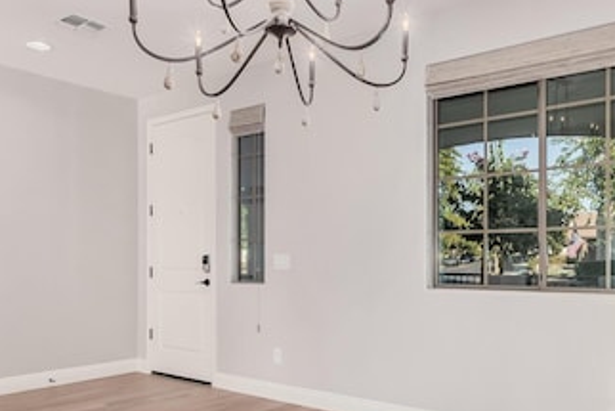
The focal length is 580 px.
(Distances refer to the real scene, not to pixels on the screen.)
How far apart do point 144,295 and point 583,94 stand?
4.55 meters

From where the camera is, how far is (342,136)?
14.6 ft

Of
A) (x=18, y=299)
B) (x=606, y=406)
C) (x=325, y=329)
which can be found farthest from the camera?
(x=18, y=299)

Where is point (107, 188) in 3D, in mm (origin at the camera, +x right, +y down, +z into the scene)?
(-1971, -147, 5992)

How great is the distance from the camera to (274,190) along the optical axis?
195 inches

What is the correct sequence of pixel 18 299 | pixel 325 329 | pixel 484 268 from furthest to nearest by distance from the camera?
pixel 18 299
pixel 325 329
pixel 484 268

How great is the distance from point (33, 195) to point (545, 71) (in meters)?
4.38

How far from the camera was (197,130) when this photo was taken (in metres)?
5.73

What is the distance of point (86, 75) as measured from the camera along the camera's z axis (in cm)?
554

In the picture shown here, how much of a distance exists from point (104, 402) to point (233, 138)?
250 cm

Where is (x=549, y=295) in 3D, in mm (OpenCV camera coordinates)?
(1438, 537, 3323)

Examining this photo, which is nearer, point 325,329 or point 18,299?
point 325,329

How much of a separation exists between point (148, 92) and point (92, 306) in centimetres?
219

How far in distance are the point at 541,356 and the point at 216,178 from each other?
10.8 feet

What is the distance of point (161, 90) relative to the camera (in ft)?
19.6

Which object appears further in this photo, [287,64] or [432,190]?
[287,64]

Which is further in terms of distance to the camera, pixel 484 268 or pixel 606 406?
pixel 484 268

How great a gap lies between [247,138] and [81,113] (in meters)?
1.72

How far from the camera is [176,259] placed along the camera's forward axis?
5802mm

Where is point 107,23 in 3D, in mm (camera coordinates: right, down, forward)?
(-1393, -1261, 4347)

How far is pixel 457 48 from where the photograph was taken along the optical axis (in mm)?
3866

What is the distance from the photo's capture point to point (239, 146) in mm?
5384

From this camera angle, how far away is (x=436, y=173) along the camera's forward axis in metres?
3.95
